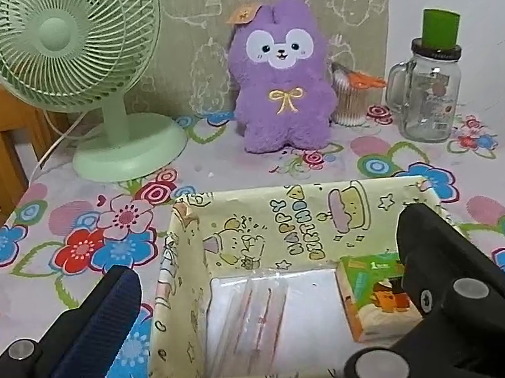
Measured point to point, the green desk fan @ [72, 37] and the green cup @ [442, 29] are 0.440m apart.
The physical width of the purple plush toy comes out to 0.129m.
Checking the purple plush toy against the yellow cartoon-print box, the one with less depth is the yellow cartoon-print box.
